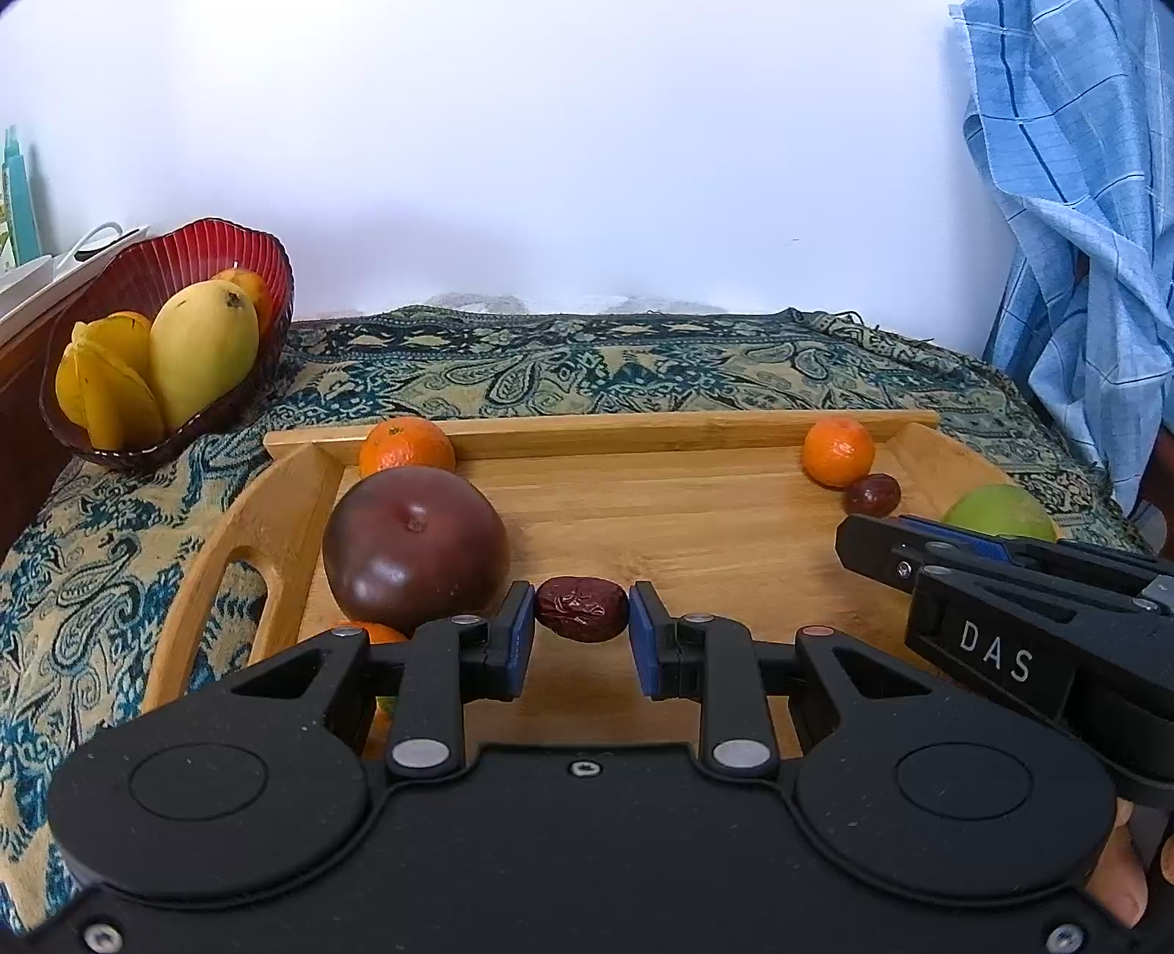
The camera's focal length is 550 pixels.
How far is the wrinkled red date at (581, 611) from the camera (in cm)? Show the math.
True size ~ 1.8 cm
Opposite edges: (580, 642), (583, 577)
Size in the image = sqrt((583 - 580)**2 + (642 - 577)**2) = 65 px
Distance from the camera = focal length * true size / size in the image = 550 * 1.8 / 65 = 15.2 cm
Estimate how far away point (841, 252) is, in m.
0.515
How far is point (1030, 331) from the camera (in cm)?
47.8
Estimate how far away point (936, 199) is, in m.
0.474
